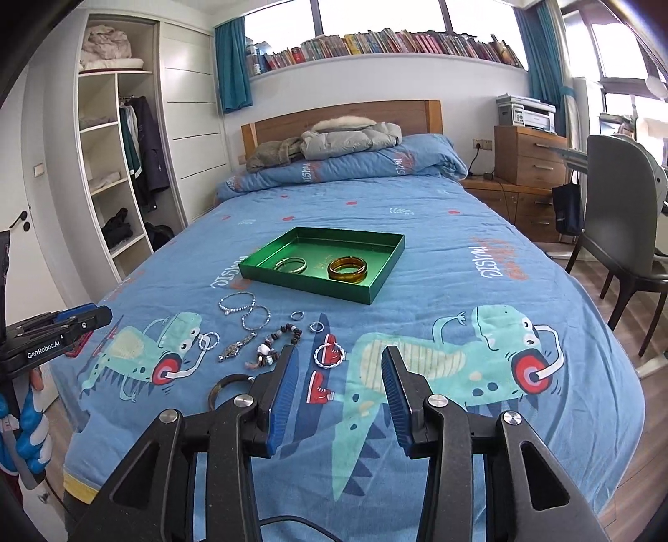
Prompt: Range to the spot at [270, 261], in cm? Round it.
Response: 59 centimeters.

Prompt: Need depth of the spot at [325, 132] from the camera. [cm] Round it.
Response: 142 centimeters.

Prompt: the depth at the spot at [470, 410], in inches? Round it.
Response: 9 inches.

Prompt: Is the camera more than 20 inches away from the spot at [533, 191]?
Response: Yes.

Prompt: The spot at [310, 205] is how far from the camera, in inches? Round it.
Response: 40 inches.

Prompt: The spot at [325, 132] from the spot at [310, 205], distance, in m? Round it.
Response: 0.76 meters.

